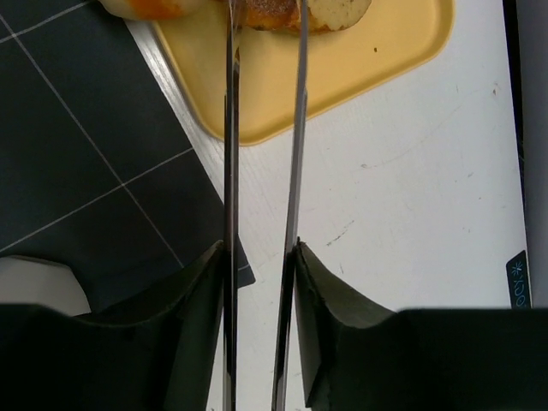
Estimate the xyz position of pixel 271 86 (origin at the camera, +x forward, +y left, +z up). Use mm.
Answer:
(238, 2, 88)

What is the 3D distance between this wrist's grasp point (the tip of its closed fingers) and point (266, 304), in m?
0.16

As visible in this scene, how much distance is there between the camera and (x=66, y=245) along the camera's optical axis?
0.22 m

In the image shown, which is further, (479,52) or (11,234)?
(479,52)

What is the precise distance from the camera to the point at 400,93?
0.919ft

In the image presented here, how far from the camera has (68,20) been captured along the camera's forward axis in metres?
0.18

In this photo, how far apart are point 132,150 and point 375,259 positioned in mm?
234

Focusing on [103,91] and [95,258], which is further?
[95,258]

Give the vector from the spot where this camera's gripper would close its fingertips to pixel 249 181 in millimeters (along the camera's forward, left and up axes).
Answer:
(104, 12, 39)

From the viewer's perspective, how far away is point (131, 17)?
0.547 feet

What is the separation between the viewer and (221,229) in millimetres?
253

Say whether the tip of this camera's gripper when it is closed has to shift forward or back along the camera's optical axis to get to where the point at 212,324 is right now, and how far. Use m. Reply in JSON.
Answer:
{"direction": "back", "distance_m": 0.034}

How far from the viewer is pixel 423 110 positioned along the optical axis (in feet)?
0.96

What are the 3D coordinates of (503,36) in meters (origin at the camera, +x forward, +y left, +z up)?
(0.303, -0.210, 0.159)

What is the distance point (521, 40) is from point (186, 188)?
1.145 feet

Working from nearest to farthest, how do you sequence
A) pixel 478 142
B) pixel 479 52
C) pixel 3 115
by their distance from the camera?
pixel 3 115 → pixel 479 52 → pixel 478 142

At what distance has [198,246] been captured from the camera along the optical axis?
250 mm

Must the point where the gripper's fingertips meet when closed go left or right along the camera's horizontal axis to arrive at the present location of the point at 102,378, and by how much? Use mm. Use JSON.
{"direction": "left", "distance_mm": 20}

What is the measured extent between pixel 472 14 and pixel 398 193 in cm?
16.3

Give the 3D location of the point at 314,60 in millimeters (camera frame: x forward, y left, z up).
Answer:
(244, -29, 110)

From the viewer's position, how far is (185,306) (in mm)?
82

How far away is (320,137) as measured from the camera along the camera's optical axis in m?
0.27

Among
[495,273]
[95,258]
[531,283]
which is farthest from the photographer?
[531,283]

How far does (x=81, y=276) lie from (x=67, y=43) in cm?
14.5

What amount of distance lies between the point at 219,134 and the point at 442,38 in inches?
7.79

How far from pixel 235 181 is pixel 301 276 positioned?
0.15 m

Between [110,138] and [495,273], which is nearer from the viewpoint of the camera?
[110,138]
